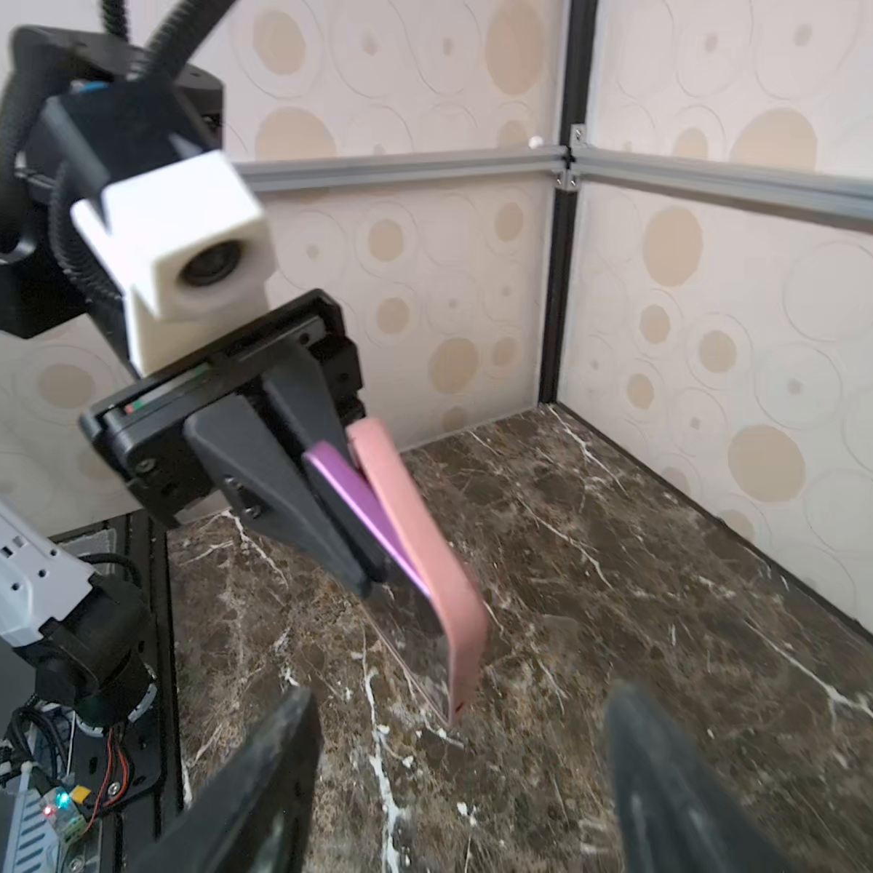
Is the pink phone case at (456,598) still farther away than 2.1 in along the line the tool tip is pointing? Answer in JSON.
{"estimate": false}
